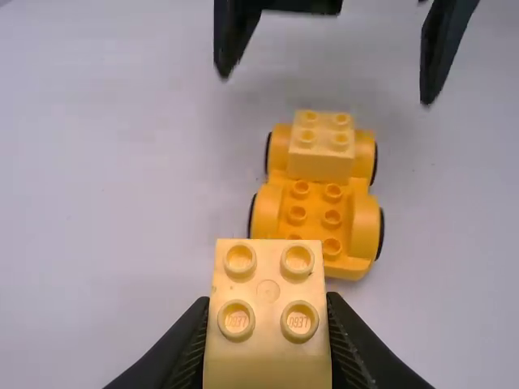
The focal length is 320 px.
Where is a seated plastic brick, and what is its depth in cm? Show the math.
Position in the image: (322, 158)
Opposite edges: (288, 142), (355, 149)
Apparent size = √((355 - 288)² + (149 - 142)²) = 67 px
Actual size ≈ 3.2 cm
Distance from the camera = focal length · actual size / apparent size = 320 · 3.2 / 67 = 15.3 cm
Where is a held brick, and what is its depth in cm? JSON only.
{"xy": [268, 349], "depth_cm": 7.9}
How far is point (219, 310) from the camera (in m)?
0.081
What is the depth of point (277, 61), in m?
0.286
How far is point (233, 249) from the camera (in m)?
0.093
